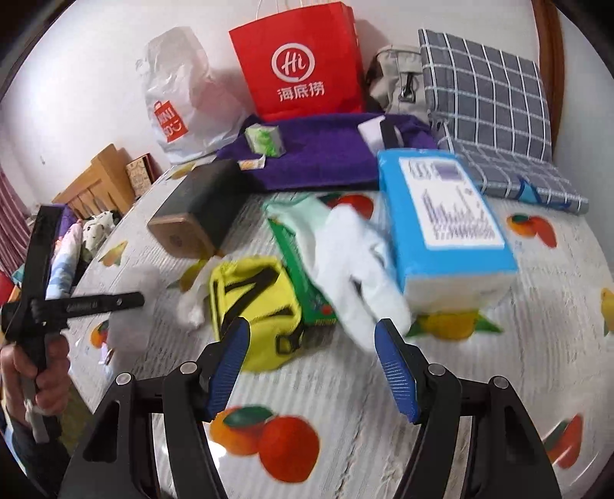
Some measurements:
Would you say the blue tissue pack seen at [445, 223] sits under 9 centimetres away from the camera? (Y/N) N
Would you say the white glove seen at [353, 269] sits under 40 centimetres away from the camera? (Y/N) Y
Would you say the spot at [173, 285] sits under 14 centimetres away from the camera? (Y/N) N
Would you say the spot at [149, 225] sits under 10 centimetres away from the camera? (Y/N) N
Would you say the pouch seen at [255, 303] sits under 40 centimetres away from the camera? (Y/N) Y
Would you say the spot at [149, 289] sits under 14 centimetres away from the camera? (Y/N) N
